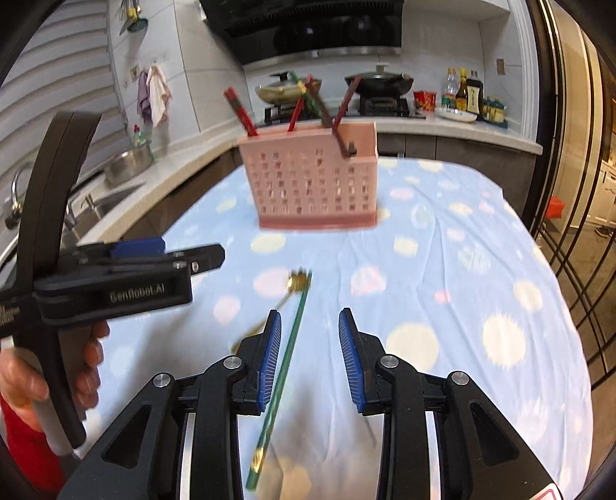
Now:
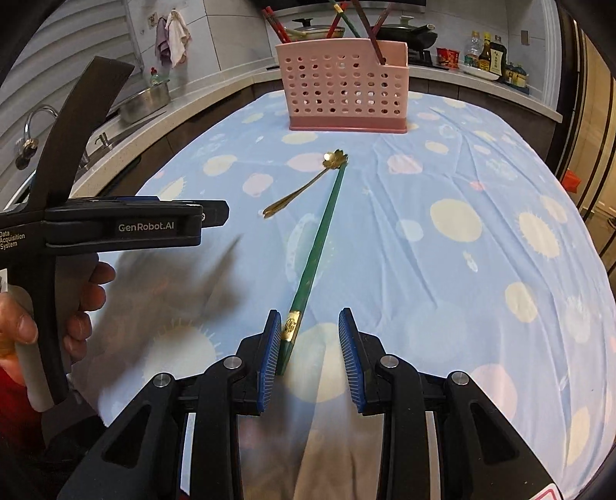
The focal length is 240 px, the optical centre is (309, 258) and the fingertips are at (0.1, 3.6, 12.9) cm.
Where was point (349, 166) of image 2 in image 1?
[312, 288]
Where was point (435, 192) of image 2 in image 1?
[396, 316]
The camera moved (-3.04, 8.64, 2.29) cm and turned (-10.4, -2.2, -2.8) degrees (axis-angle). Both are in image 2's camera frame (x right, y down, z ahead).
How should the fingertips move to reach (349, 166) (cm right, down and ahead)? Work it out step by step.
In image 1: (312, 288)
Lens distortion: too large to triangulate
Depth ≈ 24.6 cm
Right of the camera ≈ 4.3 cm
Down from the camera ≈ -10.1 cm
Offset = (right, down, depth) - fingertips = (4.3, -10.1, 24.6) - (0.1, 3.6, 12.9) = (4.2, -13.7, 11.7) cm
If I closed now, would that point be between the fingertips? no
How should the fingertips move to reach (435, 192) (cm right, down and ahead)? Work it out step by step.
In image 1: (396, 316)
Lens distortion: too large to triangulate
Depth ≈ 20.5 cm
Right of the camera ≈ 12.4 cm
Down from the camera ≈ -6.5 cm
Offset = (right, down, depth) - fingertips = (12.4, -6.5, 20.5) - (0.1, 3.6, 12.9) = (12.3, -10.1, 7.6) cm
If I closed now, would that point be between the fingertips? no
